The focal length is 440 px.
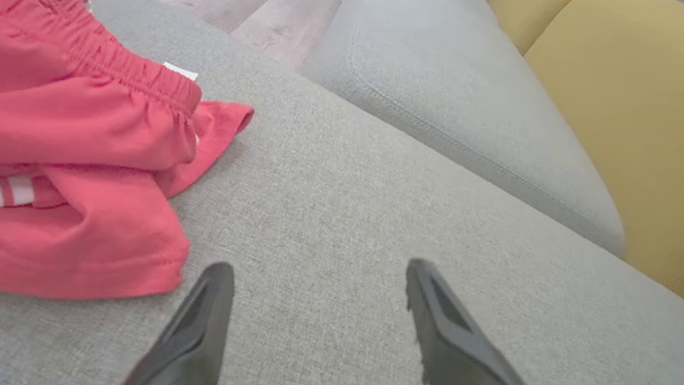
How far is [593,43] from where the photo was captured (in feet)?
3.984

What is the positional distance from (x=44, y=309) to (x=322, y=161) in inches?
7.73

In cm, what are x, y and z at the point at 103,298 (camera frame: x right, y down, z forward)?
(-9.5, 4.2, 16.4)

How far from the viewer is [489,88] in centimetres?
76.1

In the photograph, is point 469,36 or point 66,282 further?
point 469,36

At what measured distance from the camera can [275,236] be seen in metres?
0.232

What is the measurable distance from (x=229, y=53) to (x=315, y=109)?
0.090m

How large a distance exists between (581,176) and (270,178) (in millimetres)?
623

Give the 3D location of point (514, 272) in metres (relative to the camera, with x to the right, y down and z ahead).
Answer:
(0.128, 0.059, 0.325)

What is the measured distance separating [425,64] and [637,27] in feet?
2.357

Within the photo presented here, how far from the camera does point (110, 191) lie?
0.159m

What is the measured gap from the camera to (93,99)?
16.6cm

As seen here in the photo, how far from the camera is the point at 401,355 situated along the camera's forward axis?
0.215 metres

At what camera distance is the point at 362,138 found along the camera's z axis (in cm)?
37.8

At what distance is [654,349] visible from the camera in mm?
346

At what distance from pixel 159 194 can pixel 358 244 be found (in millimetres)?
122

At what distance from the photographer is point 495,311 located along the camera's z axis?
27.7cm

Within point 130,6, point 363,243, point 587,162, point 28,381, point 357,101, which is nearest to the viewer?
point 28,381

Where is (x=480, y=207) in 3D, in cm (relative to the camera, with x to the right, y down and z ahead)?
(12.2, 1.4, 39.0)

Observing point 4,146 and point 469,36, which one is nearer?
point 4,146

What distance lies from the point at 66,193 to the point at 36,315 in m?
0.047

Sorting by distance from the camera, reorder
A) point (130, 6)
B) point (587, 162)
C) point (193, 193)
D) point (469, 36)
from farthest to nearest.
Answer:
point (469, 36) > point (587, 162) > point (130, 6) > point (193, 193)

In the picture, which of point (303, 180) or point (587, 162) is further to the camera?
point (587, 162)
